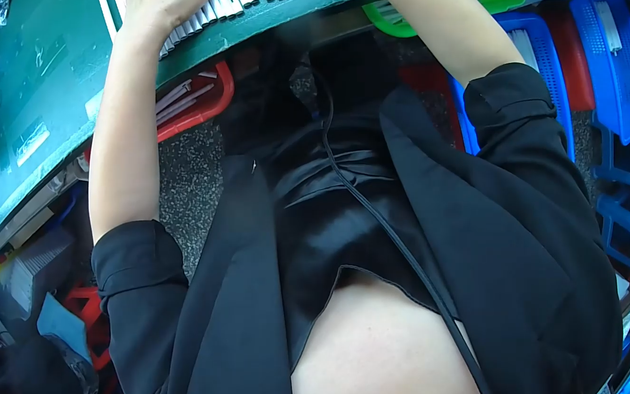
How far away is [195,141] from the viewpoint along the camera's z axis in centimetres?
107.4

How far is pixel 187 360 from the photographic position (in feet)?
0.550

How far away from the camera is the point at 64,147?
27.9 cm

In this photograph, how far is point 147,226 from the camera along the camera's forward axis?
0.243 meters

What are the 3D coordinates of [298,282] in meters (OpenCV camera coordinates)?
(-0.011, 0.059, 0.196)

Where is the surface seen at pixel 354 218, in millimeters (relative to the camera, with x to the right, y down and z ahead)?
(32, 17, 238)

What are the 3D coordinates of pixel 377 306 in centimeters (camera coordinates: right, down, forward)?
(4.1, 6.8, 17.1)

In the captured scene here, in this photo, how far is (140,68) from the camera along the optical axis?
0.209 meters

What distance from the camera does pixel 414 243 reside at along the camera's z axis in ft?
0.657

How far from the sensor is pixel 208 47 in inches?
10.43

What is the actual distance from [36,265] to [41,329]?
15.03 inches

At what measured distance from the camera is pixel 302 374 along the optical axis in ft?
0.494

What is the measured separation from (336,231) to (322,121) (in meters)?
0.262

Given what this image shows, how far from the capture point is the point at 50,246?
3.243ft
